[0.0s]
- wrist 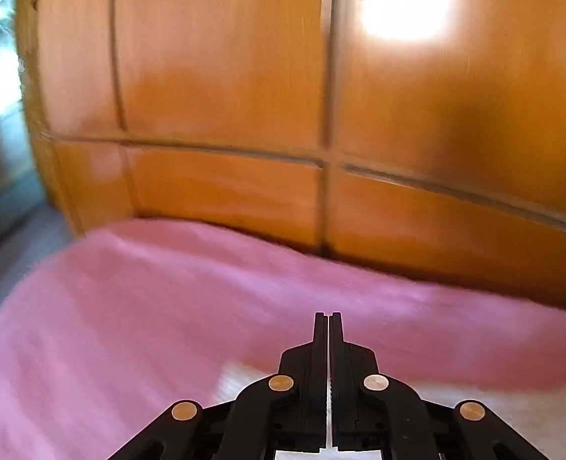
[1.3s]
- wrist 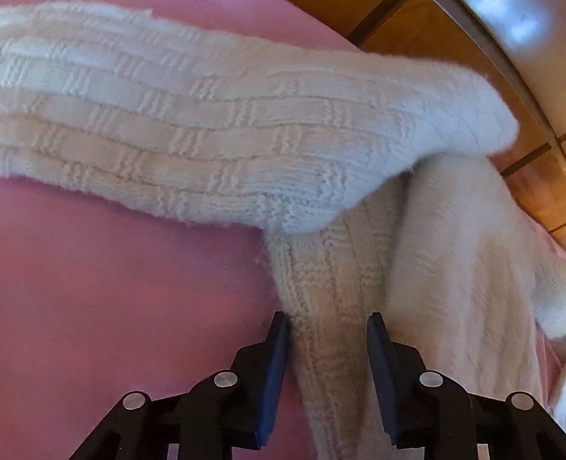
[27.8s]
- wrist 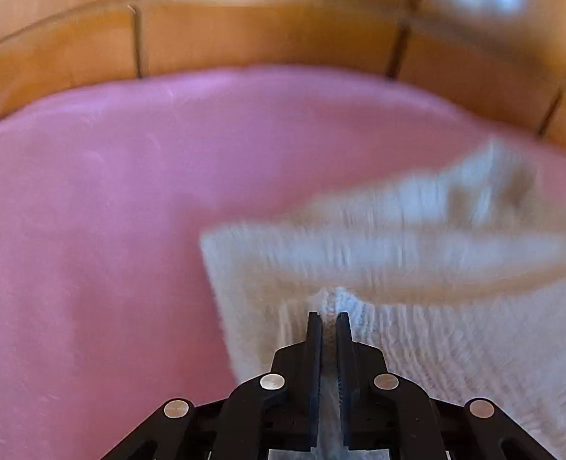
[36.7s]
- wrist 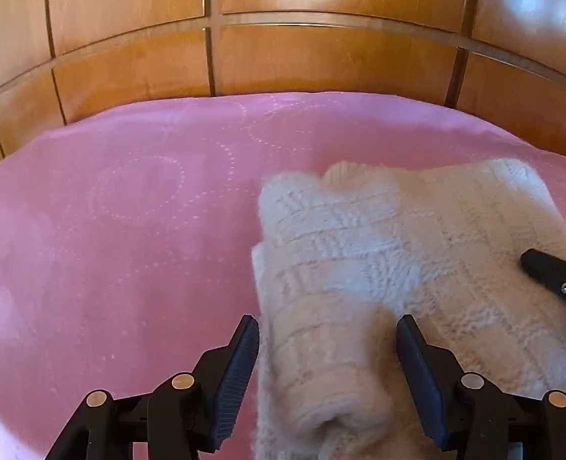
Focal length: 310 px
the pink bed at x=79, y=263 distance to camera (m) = 0.206
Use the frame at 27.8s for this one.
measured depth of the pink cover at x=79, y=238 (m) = 0.180
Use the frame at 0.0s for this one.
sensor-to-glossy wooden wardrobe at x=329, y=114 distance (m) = 0.313
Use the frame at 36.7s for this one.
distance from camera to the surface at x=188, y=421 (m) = 0.064
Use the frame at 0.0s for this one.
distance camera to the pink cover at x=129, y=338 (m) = 0.288
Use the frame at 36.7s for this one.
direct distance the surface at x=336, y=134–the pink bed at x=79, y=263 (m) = 0.286
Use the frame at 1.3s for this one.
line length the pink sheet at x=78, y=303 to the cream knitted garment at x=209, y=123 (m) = 0.087
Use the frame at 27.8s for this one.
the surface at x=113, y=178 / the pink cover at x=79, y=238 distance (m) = 0.063
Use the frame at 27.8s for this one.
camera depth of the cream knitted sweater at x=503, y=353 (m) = 0.128
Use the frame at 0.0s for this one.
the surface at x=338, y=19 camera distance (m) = 0.245
